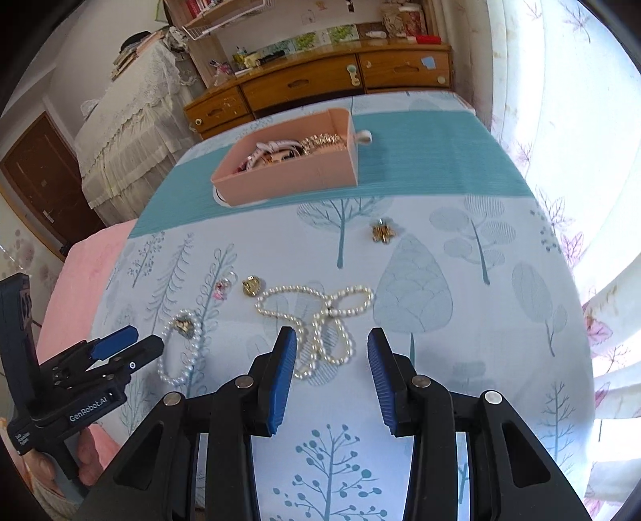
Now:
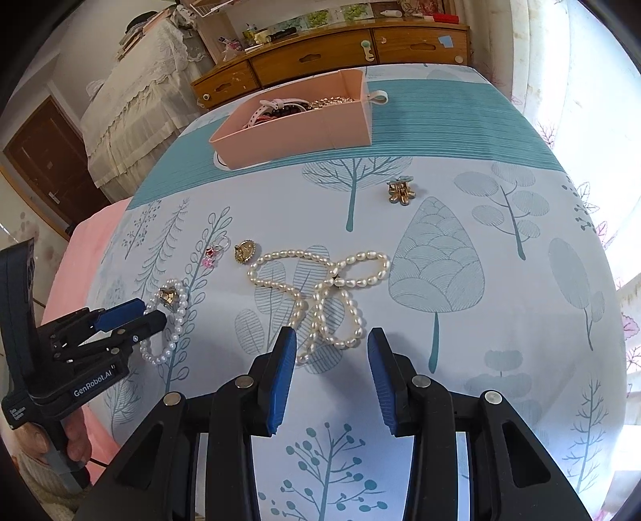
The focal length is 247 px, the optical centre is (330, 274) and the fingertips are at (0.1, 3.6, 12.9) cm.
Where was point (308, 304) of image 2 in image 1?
[308, 330]
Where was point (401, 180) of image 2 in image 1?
[382, 221]
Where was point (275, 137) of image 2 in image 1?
[272, 179]
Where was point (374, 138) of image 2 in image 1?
[360, 179]
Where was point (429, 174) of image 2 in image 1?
[408, 212]
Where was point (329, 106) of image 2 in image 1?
[320, 152]
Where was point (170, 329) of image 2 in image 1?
[186, 354]
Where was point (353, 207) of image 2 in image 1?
[342, 246]
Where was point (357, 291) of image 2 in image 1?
[348, 319]
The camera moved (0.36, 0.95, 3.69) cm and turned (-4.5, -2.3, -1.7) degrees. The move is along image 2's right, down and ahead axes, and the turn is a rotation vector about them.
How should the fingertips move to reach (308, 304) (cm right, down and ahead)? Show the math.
Same point in image 1: (308, 330)
Lens distortion: small
Corrected for the turn = (308, 330) rotated by (4.5, 2.3, 1.7) degrees = (317, 309)
Disparity in x = 317 − 308 = 9 px, too small to triangulate
Depth by eye ≈ 15.8 cm
Right of the camera = (x − centre x) × depth / focal length = (308 − 330) × 15.8 / 247 = -1.4 cm
Down from the camera = (y − centre y) × depth / focal length = (304 − 274) × 15.8 / 247 = 1.9 cm
From the fingertips = (right, down, depth) − fingertips = (-1.4, 1.9, 15.8) − (0.1, 3.6, 12.9) = (-1.5, -1.7, 2.9) cm
Between the fingers? no
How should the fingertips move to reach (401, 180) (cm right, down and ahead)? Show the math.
Same point in image 1: (382, 221)
Lens distortion: too large to triangulate
Depth by eye ≈ 17.0 cm
Right of the camera ≈ 5.3 cm
Down from the camera ≈ -7.1 cm
From the fingertips = (right, down, depth) − fingertips = (5.3, -7.1, 17.0) − (0.1, 3.6, 12.9) = (5.2, -10.7, 4.1) cm
Between the fingers? no
